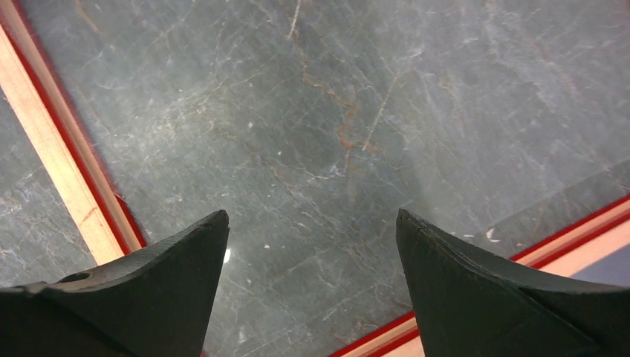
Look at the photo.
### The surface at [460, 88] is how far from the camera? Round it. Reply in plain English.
From the viewpoint of this photo, the surface at [460, 88] is 0.23 metres away.

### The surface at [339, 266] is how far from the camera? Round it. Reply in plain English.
From the viewpoint of this photo, the surface at [339, 266] is 0.22 metres away.

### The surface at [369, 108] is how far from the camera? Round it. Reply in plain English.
From the viewpoint of this photo, the surface at [369, 108] is 0.22 metres away.

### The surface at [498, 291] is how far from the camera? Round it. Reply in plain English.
From the viewpoint of this photo, the surface at [498, 291] is 0.07 metres away.

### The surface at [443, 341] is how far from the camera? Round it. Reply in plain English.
From the viewpoint of this photo, the surface at [443, 341] is 0.10 metres away.

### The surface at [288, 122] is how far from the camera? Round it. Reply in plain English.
From the viewpoint of this photo, the surface at [288, 122] is 0.21 metres away.

